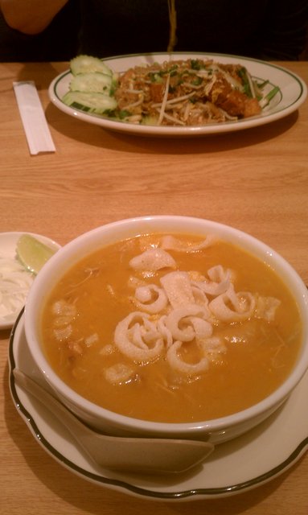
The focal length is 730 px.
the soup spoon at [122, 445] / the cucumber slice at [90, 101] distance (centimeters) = 46
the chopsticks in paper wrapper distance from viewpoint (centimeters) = 79
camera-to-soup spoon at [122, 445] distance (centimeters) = 43
